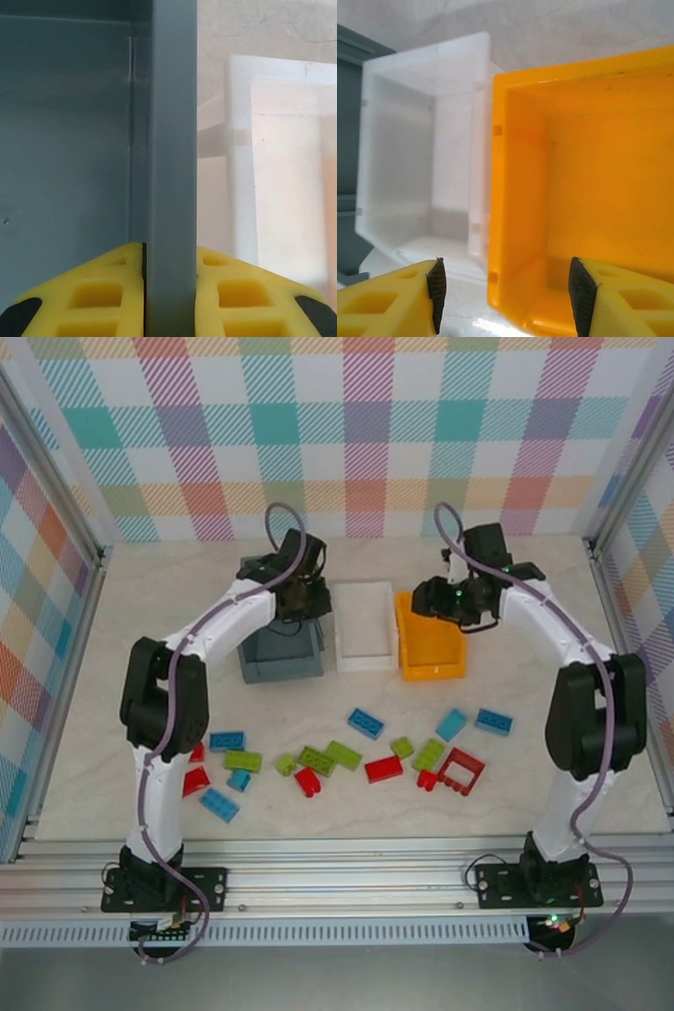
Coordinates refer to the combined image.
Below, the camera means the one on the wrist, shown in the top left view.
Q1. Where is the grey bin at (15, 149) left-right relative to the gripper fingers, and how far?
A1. 80 millimetres left

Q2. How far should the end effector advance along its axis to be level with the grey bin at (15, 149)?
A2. 83 millimetres

